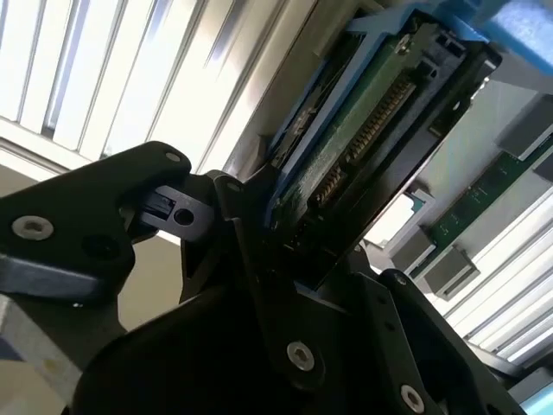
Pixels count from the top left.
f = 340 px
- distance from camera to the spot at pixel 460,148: 9 inches
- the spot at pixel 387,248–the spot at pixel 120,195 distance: 9 inches
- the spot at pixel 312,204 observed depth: 4 inches
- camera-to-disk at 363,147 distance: 4 inches
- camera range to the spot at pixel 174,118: 9 inches
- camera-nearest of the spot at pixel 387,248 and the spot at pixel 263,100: The spot at pixel 263,100
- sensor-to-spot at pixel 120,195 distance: 3 inches
